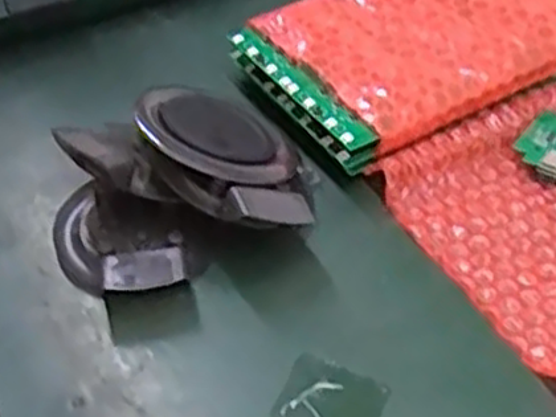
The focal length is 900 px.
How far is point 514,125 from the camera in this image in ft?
1.68

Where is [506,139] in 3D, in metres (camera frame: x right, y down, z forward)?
(0.123, -0.037, 0.505)

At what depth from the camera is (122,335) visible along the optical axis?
0.43 m

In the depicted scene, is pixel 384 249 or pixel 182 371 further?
pixel 384 249

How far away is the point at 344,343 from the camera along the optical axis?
0.42m

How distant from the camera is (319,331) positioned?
42.5 cm

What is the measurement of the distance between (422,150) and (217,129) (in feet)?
0.36

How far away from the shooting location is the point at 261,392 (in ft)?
1.31

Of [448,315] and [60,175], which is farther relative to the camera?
[60,175]

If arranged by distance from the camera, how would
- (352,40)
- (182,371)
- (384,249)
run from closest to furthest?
1. (182,371)
2. (384,249)
3. (352,40)

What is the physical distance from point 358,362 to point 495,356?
6.1 cm

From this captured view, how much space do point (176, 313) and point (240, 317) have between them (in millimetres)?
31

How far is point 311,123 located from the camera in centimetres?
50.0

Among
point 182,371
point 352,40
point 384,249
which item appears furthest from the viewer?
point 352,40

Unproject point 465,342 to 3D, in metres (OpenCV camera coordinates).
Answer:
(0.085, 0.061, 0.419)

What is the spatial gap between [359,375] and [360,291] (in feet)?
0.17

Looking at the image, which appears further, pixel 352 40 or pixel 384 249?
pixel 352 40

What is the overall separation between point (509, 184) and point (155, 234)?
0.19 meters

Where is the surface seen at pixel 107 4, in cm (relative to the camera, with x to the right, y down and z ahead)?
(-11.6, -13.9, 60.9)

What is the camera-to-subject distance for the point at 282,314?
1.426 ft

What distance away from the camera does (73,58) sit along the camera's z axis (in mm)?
599

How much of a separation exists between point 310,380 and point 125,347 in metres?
0.09

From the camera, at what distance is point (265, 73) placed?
52.5 centimetres
